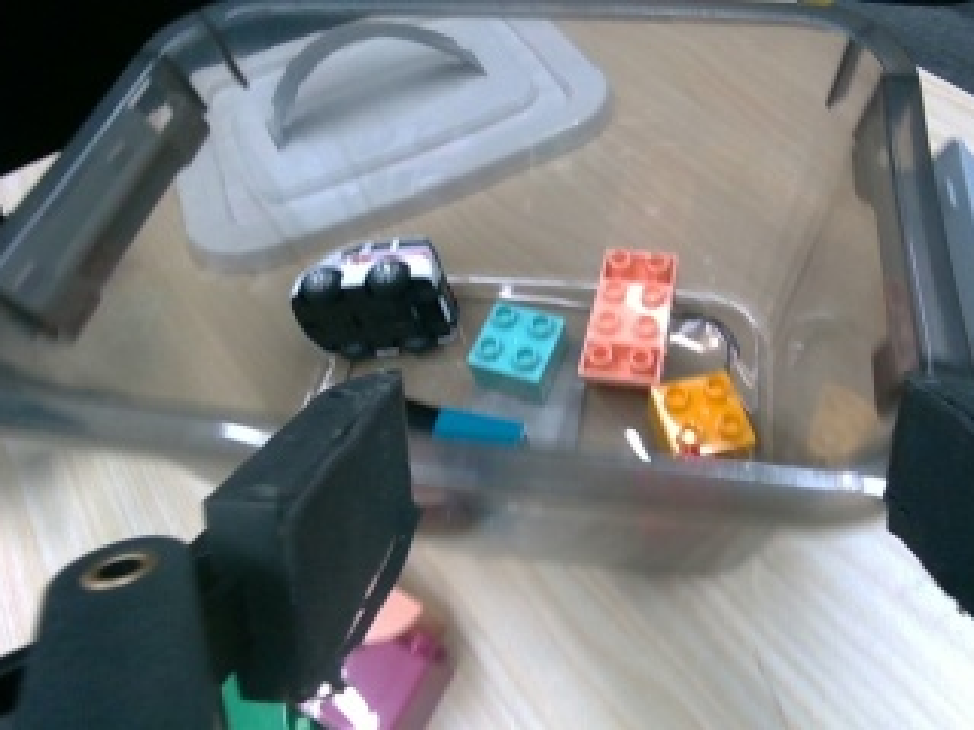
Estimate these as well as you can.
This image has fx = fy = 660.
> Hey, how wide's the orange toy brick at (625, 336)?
0.030 meters
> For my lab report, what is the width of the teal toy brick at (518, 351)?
0.034 meters
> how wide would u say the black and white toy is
0.062 meters
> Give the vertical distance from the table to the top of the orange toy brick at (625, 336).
0.030 meters
